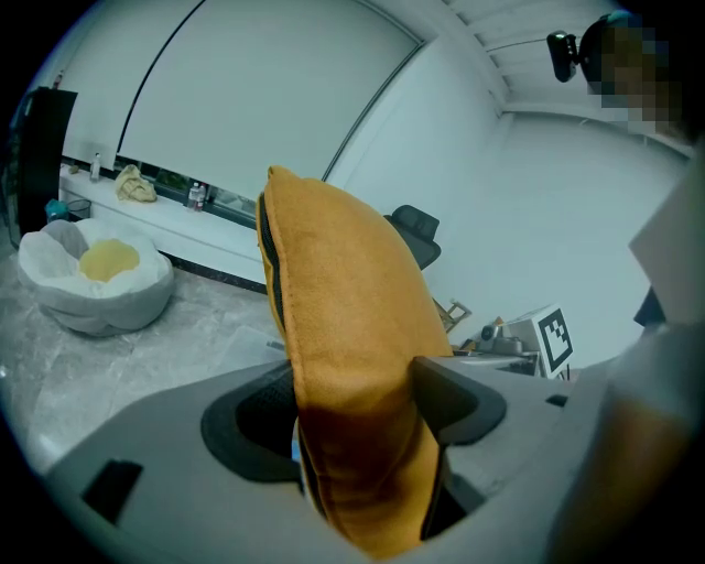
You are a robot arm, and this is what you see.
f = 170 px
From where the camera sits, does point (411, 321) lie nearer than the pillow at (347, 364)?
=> no
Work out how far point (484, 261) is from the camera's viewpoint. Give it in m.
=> 1.029 m
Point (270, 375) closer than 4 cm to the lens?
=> no
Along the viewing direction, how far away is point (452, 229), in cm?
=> 131.0 cm
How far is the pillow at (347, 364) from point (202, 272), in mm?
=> 1391 mm
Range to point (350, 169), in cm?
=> 94.6 cm
